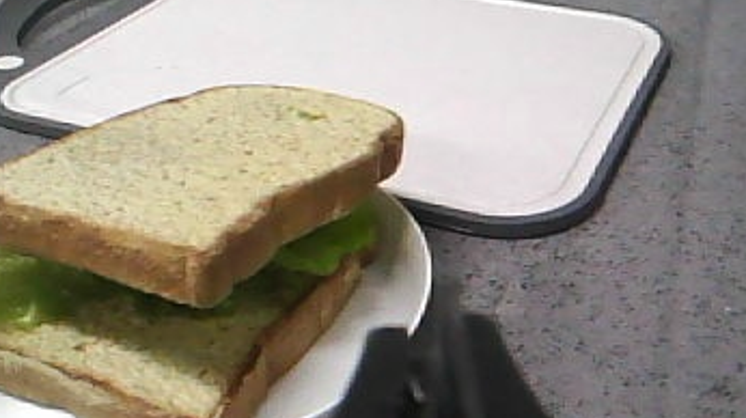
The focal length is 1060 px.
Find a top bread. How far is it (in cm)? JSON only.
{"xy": [171, 186], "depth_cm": 34.2}
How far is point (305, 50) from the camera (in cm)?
59.0
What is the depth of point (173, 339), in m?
0.346
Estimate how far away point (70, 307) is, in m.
0.358
